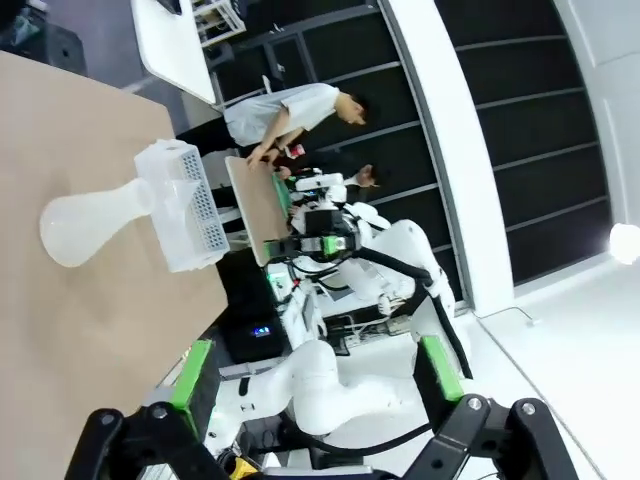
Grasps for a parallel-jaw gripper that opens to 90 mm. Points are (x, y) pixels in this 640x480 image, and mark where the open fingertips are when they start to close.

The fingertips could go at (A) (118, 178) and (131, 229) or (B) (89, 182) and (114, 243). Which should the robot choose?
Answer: A

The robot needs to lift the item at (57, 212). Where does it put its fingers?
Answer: [[115, 176], [135, 232]]

